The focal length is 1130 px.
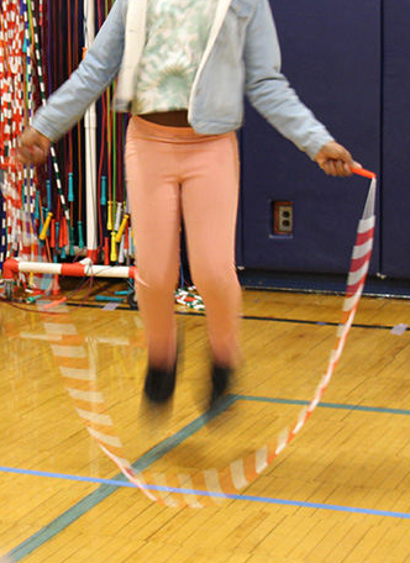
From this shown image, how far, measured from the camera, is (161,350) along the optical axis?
3140 millimetres

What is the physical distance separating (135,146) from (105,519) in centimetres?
99

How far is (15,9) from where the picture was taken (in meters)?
5.42

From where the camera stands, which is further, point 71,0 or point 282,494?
point 71,0

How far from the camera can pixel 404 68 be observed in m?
5.36

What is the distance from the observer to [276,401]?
3.99 m

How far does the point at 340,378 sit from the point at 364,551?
1504mm

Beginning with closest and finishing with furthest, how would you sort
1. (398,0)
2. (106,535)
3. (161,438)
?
(106,535), (161,438), (398,0)

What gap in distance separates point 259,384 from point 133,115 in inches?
58.6

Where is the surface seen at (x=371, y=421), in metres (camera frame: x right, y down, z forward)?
(0.55, 0.46, 3.76)

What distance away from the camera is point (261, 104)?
122 inches

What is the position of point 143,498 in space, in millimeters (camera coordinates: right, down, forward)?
(-167, 594, 3144)

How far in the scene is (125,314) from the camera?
534cm

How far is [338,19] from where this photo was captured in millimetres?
5409

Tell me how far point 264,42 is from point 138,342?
2.06 metres

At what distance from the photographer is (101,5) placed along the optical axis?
5495mm

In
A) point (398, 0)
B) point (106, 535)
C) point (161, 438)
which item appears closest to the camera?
point (106, 535)

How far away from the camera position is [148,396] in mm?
3185

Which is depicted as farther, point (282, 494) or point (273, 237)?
point (273, 237)

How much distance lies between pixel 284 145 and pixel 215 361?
8.70ft

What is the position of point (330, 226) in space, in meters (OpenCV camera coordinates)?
(0.63, -0.27, 5.62)

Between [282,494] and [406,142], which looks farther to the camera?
[406,142]

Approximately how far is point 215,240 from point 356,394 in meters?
1.27
